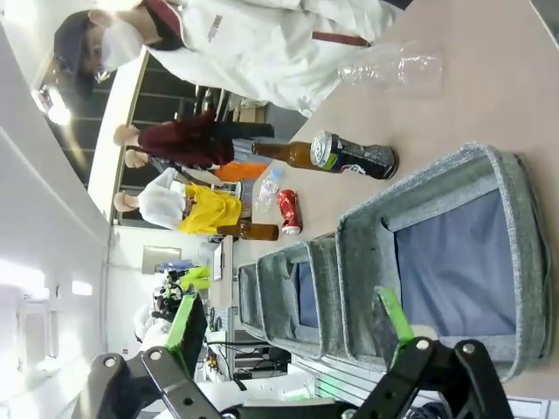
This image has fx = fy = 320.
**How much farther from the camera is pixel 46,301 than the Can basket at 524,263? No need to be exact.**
236 centimeters

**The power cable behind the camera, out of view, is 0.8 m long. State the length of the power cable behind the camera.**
The power cable is 0.8 m long.

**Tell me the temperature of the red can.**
Can't tell from the photo.

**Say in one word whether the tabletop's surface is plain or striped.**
Plain

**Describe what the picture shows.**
A sideways view of a table with grey fabric baskets, cans and bottles, with a person in a white jacket and cap and several mannequins beyond it, and black gripper jaws with green tips at the edge.

